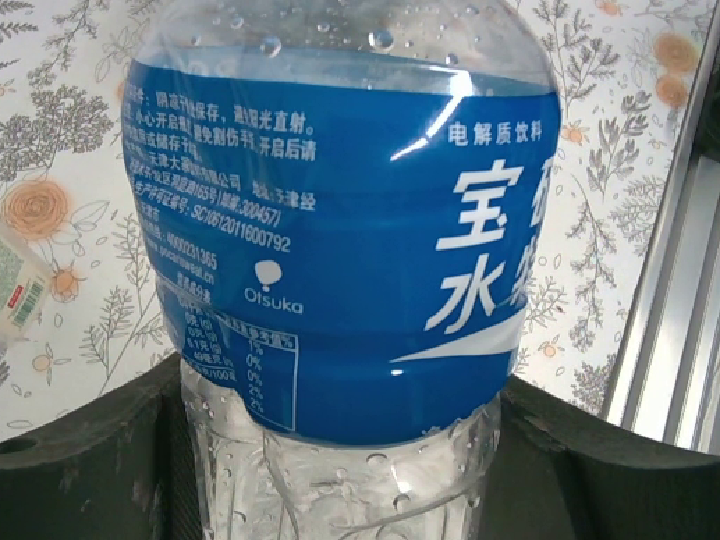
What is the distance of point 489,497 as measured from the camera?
0.334 feet

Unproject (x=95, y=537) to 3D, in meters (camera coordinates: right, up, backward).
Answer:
(-0.034, -0.035, -0.068)

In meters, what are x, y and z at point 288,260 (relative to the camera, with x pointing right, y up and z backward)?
(-0.008, 0.001, -0.064)

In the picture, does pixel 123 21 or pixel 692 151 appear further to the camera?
pixel 692 151

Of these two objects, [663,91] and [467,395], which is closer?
[467,395]

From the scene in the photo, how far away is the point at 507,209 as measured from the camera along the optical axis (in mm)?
67

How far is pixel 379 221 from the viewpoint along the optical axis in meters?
0.06

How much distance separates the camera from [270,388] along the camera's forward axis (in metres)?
0.07

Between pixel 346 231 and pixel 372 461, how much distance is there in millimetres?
40

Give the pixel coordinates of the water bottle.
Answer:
(336, 220)

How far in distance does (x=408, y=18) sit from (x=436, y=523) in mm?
80

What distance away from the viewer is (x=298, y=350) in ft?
0.23

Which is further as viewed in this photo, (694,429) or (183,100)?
(694,429)

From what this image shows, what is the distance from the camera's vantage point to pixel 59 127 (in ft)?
1.15

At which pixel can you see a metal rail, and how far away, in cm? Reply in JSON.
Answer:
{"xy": [705, 291], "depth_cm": 40.0}

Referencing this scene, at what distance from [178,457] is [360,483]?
3.8cm

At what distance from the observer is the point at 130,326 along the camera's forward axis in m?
0.32

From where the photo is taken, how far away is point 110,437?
0.252 ft

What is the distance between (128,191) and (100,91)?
79 mm
